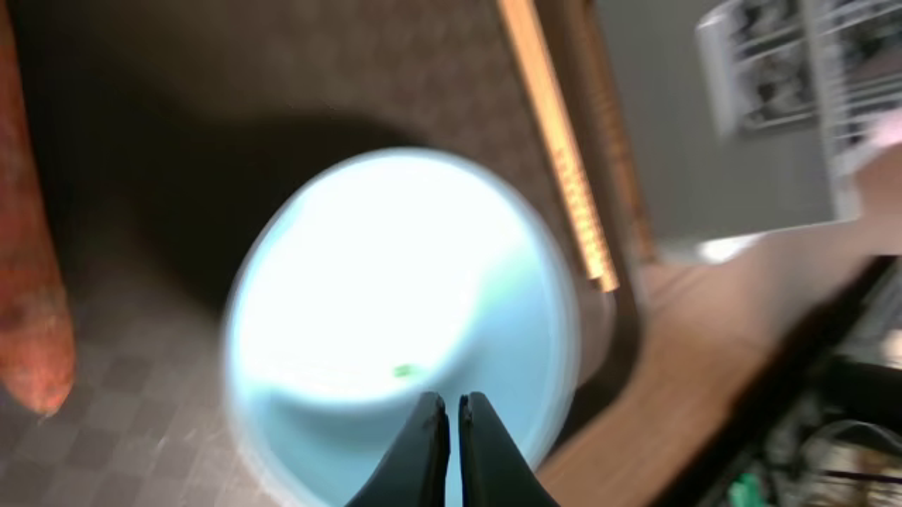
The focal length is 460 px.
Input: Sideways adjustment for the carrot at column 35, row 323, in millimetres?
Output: 119 millimetres to the left
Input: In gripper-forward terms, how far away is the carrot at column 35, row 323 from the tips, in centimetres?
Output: 3.6 centimetres
